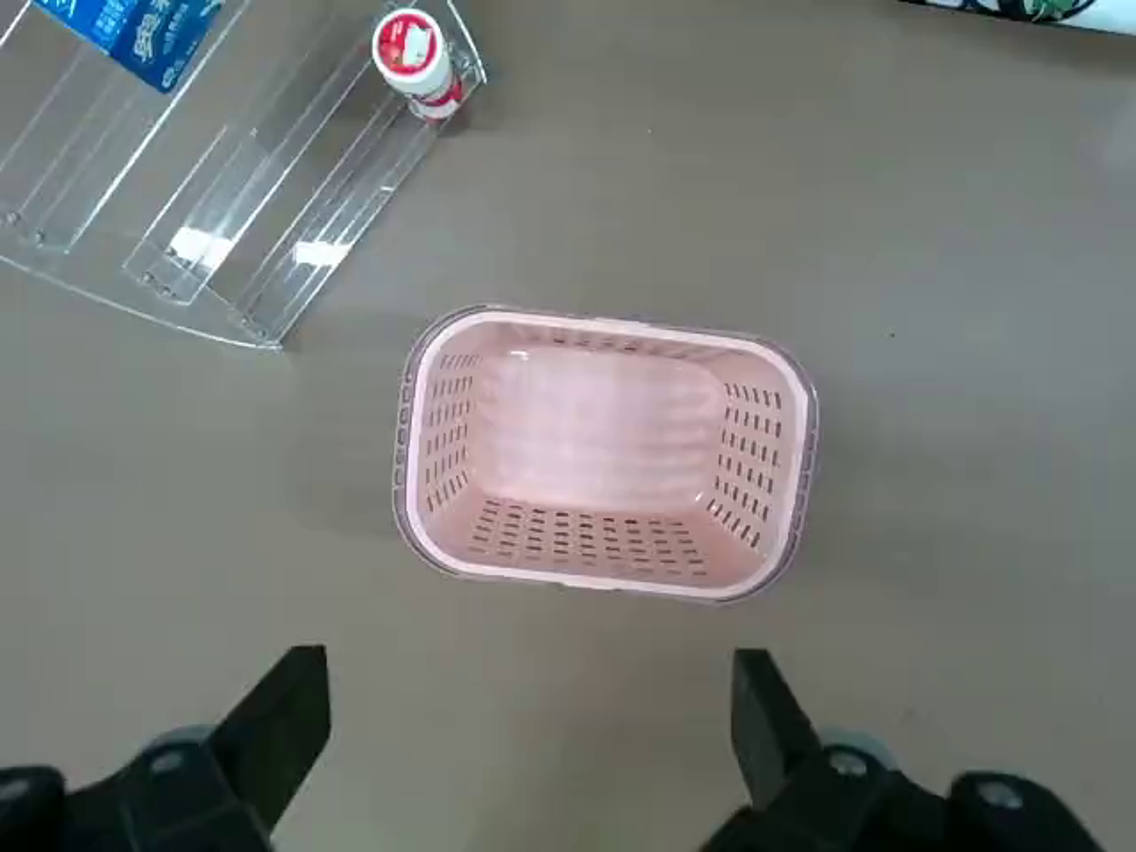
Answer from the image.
1. Can I get the width of the pink basket? Roughly is fine. Reply in plain English.
The span of the pink basket from edge to edge is 8 inches.
2. How far do you reckon the pink basket located at (604, 453) is from the small red-capped bottle located at (412, 52)? Roughly is fine. Reply in plain English.
Measured point to point, the pink basket and the small red-capped bottle are 15 inches apart.
3. length the pink basket please
Roughly is fine. Reply in plain English.
Lengthwise, the pink basket comes in at around 12 inches.
4. Estimate depth: the small red-capped bottle. Roughly is fine. Reply in plain English.
The z-distance from the camera to the small red-capped bottle is 20 inches.
